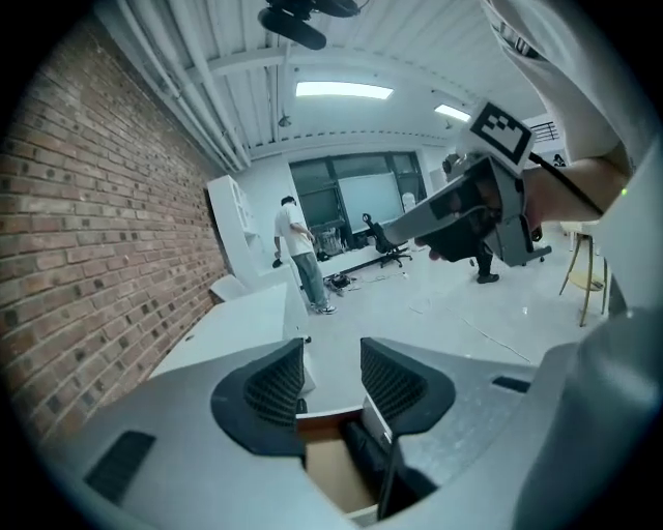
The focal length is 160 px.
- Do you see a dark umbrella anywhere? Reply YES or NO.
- NO
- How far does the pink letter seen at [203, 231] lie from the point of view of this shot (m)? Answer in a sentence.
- I'd need a view that shows the pink letter, and this one doesn't.
